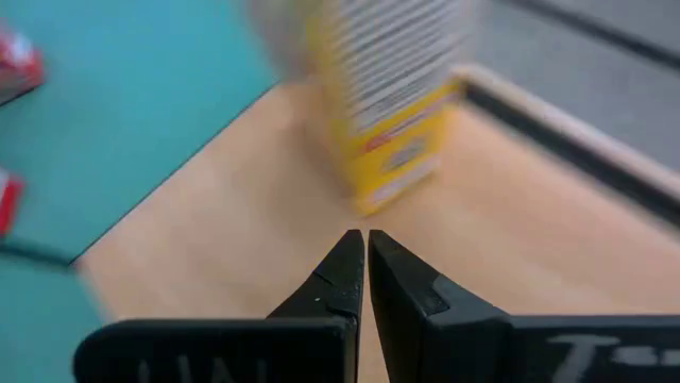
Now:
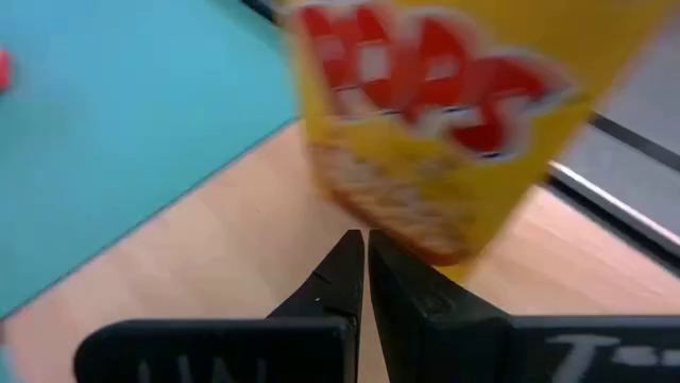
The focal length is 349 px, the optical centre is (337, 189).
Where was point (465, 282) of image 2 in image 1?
[423, 196]
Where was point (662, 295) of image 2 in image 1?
[587, 192]
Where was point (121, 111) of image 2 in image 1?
[141, 85]
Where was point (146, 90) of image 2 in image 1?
[159, 64]
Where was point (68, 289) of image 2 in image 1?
[121, 228]
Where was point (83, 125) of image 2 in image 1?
[112, 101]
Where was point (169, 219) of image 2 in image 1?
[188, 169]
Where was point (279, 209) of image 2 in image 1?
[273, 152]
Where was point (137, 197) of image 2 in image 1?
[164, 157]
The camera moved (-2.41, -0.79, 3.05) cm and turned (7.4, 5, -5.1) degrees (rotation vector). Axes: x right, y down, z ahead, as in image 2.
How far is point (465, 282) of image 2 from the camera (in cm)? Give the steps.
Same point in image 1: (423, 196)
Lens distortion: small
Corrected for the turn = (423, 196) rotated by (-7.4, -5, 5.1) degrees = (389, 247)
Disparity in x = 389 - 465 = -76 px
Pixels from centre = 389 - 337 = 52 px
Depth = (focal length * move right - pixels from centre * move ahead) / disparity = (349 * (-2.41) - 52 * 3.05) / (-76) = (-841.09 - 158.6) / (-76) = -999.69 / (-76) = 13.2 cm
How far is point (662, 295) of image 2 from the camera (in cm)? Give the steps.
Same point in image 1: (587, 192)
Lens distortion: small
Corrected for the turn = (587, 192) rotated by (-7.4, -5, 5.1) degrees = (543, 256)
Disparity in x = 543 - 662 = -119 px
Pixels from centre = 543 - 337 = 206 px
Depth = (focal length * move right - pixels from centre * move ahead) / disparity = (349 * (-2.41) - 206 * 3.05) / (-119) = (-841.09 - 628.3) / (-119) = -1469.39 / (-119) = 12.3 cm
